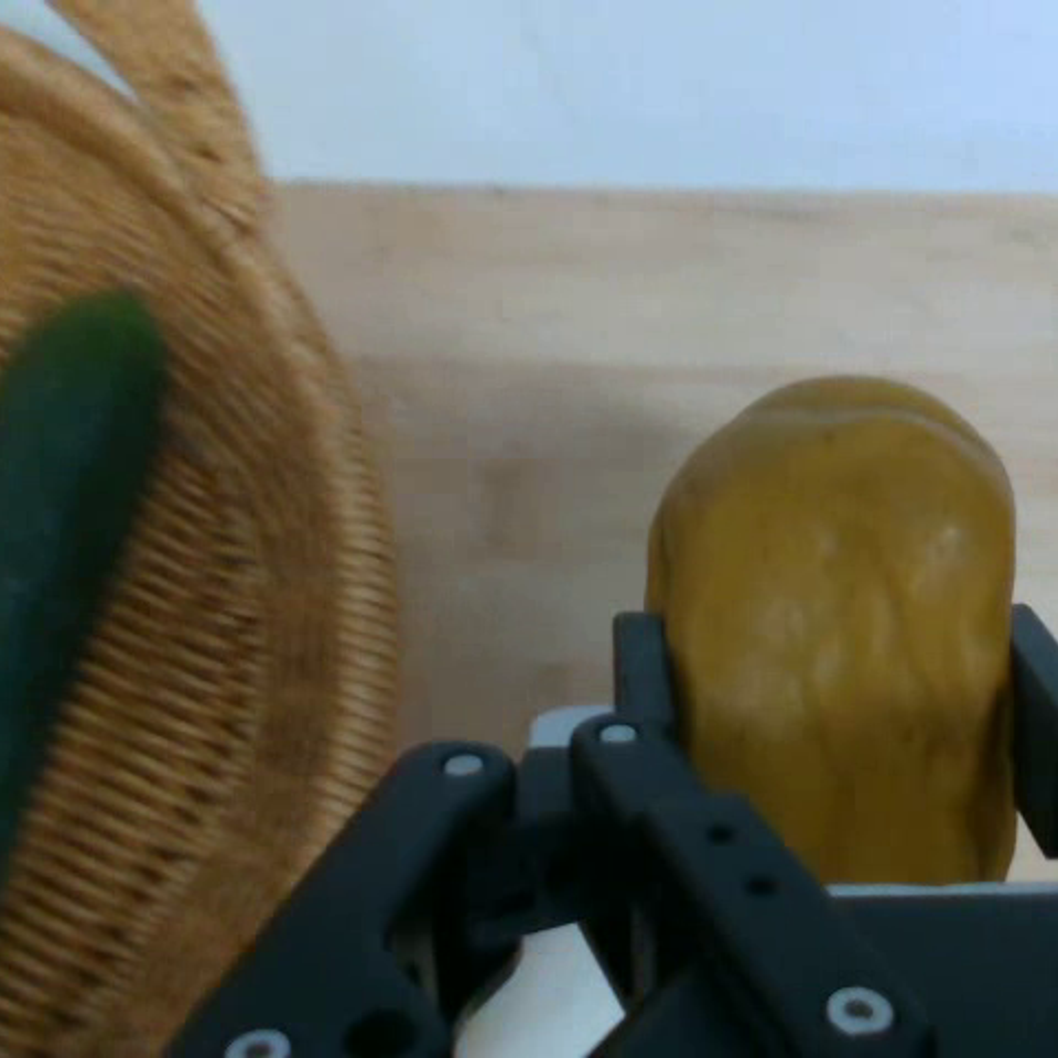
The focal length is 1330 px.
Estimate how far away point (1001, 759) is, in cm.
17.3
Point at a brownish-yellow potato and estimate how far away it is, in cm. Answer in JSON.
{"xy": [840, 618], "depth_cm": 16.6}
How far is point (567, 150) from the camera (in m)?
0.346
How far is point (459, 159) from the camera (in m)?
0.347
